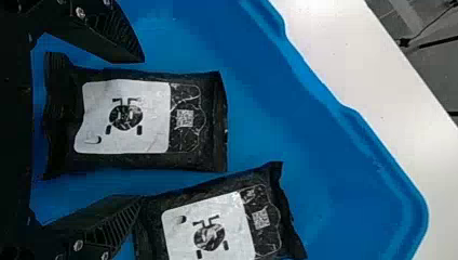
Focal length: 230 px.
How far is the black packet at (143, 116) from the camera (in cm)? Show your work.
True span: about 13.9 cm
Opposite edges: (43, 116), (226, 116)
Span in pixels = 226 - 43 = 183 px
Distance from the camera = focal length * true span / span in pixels = 230 * 13.9 / 183 = 17.5 cm
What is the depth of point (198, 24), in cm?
21.7
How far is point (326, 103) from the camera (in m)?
0.19
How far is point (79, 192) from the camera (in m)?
0.19
